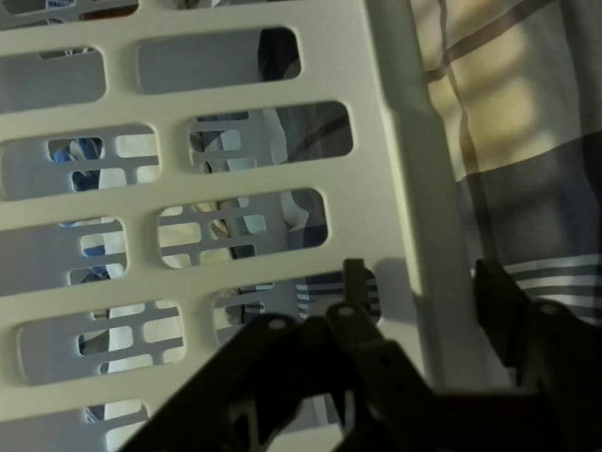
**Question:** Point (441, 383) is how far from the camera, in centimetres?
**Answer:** 15.8 cm

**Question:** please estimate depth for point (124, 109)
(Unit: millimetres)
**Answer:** 172 mm

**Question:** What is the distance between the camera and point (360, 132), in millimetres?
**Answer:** 173 mm

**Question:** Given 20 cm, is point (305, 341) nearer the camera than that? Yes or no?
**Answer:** yes

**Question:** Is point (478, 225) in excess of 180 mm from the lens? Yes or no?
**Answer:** yes

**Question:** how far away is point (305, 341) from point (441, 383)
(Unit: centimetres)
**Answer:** 6.6 cm

